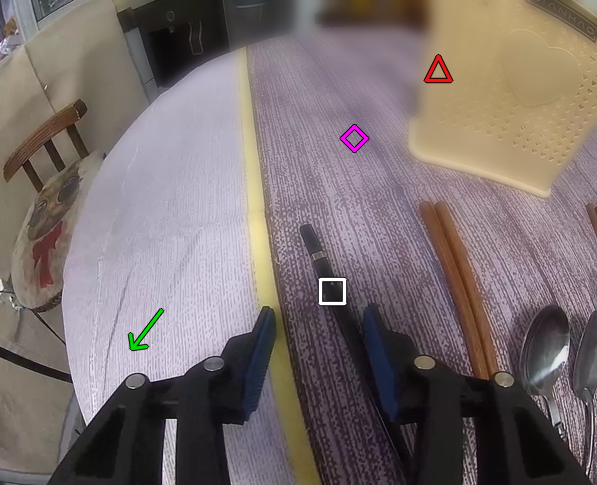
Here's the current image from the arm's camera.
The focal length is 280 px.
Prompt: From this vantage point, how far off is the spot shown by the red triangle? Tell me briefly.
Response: About 12.0 cm from the camera.

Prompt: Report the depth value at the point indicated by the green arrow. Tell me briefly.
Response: Maybe 12.4 cm.

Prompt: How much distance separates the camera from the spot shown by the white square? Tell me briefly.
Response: Looks like 13.2 cm.

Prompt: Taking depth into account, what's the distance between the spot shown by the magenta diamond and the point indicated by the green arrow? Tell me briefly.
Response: About 20.8 cm apart.

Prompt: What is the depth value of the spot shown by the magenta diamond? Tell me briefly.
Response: About 19.7 cm.

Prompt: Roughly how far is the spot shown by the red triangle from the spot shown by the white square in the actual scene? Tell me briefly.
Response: approx 14.1 cm

